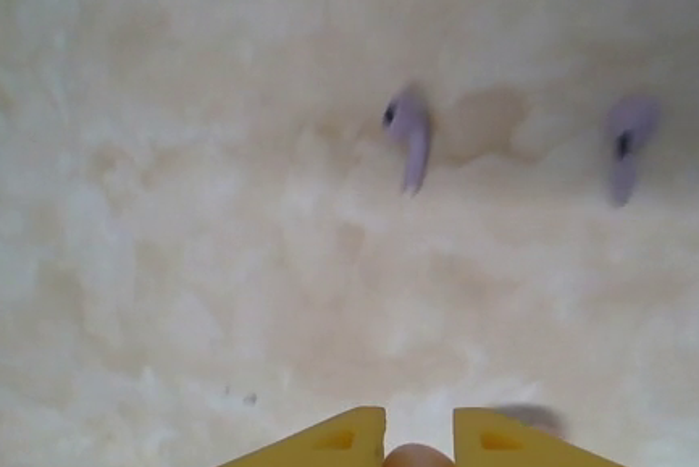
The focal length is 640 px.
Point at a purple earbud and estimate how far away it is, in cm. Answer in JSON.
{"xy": [407, 120], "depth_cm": 21.3}
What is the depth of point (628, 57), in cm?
20.4
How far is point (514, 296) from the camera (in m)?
0.21
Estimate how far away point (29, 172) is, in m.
0.26
